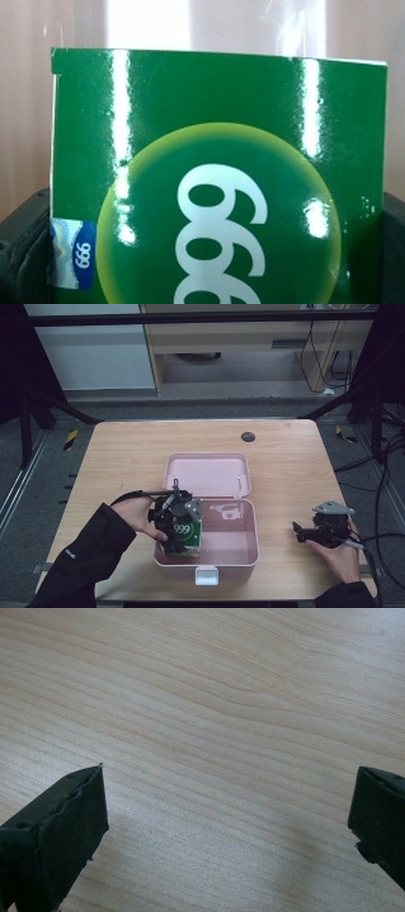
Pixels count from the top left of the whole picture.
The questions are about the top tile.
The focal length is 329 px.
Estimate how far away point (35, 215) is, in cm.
7.7
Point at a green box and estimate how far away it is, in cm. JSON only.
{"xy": [221, 220], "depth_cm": 7.4}
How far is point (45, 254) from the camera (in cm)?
7.6
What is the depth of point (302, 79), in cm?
7.3
